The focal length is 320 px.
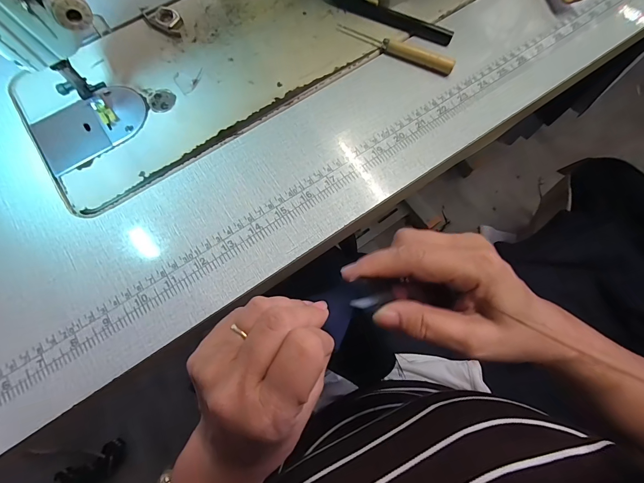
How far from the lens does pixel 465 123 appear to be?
0.966 feet

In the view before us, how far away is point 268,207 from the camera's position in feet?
0.89

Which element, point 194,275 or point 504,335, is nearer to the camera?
point 504,335

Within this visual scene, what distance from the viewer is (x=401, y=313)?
0.608 feet

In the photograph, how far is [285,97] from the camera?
0.30 meters

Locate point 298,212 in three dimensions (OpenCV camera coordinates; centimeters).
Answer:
(-1.9, -2.4, 26.9)

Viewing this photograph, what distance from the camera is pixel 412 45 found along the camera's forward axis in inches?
12.19

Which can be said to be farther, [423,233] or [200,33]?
[200,33]

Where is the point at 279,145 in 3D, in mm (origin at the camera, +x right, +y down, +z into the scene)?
(-38, -86, 288)

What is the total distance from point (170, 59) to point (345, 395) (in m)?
0.40

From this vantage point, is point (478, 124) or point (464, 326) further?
point (478, 124)

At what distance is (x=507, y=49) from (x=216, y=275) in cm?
35.0

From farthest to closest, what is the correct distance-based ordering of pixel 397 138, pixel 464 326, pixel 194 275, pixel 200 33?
pixel 200 33 > pixel 397 138 > pixel 194 275 > pixel 464 326

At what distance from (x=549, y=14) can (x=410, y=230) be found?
31.5 centimetres

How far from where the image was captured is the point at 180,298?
0.25 m

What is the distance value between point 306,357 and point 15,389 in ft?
0.78

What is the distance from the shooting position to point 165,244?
26.1cm

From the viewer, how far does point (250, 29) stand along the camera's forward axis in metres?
0.33

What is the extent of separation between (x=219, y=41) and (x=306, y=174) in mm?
173

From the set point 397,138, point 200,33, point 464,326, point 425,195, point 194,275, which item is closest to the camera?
point 464,326

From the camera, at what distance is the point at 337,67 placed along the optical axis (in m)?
0.31

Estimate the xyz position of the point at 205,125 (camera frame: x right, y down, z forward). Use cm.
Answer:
(-10.6, -10.6, 29.2)

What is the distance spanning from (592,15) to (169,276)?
48.1cm
